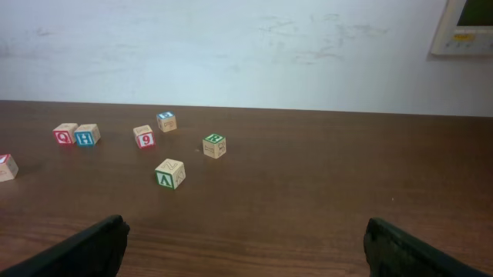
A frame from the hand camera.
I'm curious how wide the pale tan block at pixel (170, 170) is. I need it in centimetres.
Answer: Roughly 4.5 cm.
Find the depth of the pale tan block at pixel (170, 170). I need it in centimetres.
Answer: Roughly 35.8 cm.
